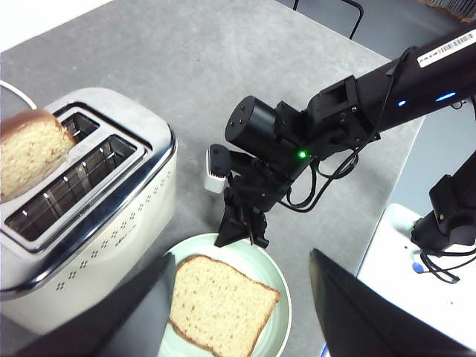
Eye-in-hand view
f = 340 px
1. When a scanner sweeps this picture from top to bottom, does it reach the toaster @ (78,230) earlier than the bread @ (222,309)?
Yes.
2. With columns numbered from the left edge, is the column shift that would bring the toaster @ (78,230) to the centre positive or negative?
Positive.
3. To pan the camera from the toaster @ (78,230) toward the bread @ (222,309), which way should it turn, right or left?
Right.
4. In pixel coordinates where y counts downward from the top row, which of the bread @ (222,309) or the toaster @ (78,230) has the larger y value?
The bread.
